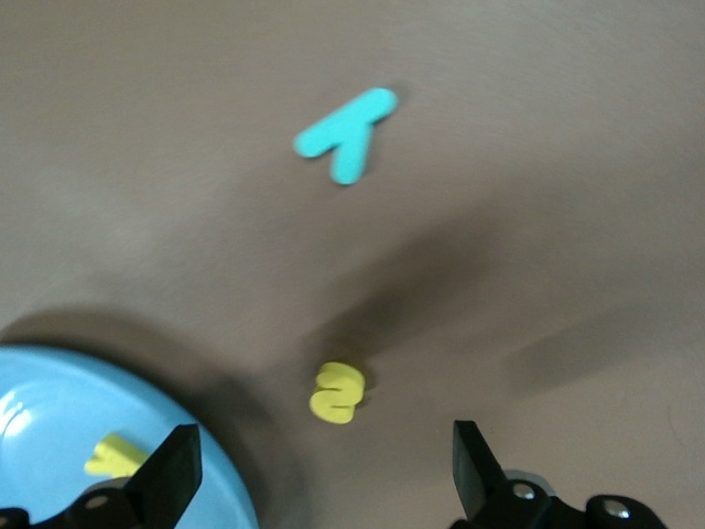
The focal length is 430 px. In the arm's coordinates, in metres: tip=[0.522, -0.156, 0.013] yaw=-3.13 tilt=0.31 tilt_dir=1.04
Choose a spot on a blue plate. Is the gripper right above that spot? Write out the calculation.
Blue plate: pixel (66, 408)
Spot straight below the gripper: (336, 407)
Error right in the picture ~ -0.133 m
Error up in the picture ~ -0.015 m
Picture right, in the arm's axes = (cos(yaw), sin(yaw)) = (cos(-3.13), sin(-3.13)) = (-1.000, -0.012)
Picture up, in the arm's axes = (-sin(yaw), cos(yaw)) = (0.012, -1.000)
Move = error right * picture right + error up * picture up = -0.133 * (-1.000, -0.012) + (-0.015) * (0.012, -1.000) = (0.133, 0.017) m
New position = tip + move = (0.522, -0.156) + (0.133, 0.017) = (0.655, -0.139) m
Distance to move = sqrt(0.133**2 + 0.017**2) = 0.134 m
Lined up (within 0.02 m)? 0.134 >= 0.02, so no
